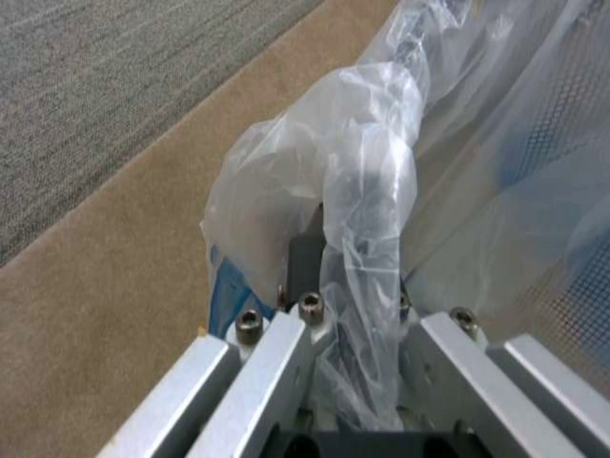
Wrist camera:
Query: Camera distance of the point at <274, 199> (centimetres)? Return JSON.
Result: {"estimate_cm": 14.6}
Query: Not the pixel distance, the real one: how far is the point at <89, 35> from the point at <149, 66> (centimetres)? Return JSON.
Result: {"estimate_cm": 10.1}
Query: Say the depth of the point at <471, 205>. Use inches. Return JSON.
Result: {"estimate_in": 8.1}
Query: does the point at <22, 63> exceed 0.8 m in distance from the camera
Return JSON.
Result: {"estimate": false}
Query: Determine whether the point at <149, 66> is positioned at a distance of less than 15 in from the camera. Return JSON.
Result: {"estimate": false}
